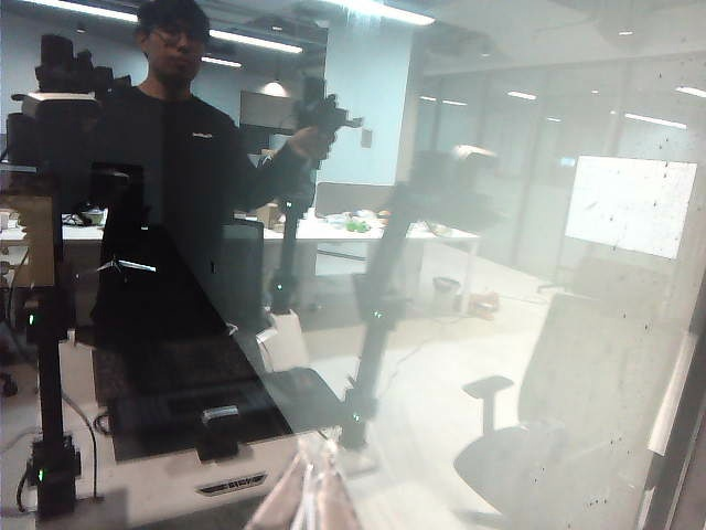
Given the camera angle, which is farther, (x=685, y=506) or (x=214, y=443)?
(x=214, y=443)

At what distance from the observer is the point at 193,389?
1.32 meters

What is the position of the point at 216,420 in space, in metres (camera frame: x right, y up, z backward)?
(-0.315, -0.333, -1.088)

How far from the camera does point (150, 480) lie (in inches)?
40.67

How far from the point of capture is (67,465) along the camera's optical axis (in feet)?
2.90

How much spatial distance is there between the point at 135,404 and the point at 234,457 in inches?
11.73

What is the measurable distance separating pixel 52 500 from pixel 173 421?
314 mm

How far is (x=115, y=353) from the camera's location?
4.709 ft

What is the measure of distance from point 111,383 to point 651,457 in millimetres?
1204

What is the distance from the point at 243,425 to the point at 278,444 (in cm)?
9.7

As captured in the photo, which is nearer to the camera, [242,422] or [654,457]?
[654,457]

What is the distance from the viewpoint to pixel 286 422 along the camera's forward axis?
1.28 metres

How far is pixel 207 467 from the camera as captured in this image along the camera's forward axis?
109.0 centimetres

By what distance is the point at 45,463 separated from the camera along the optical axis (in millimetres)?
858

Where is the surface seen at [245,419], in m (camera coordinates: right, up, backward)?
(-0.286, -0.374, -1.228)

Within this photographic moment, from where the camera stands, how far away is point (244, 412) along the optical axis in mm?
1241

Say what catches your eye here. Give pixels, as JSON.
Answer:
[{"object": "glass", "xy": [530, 275]}]
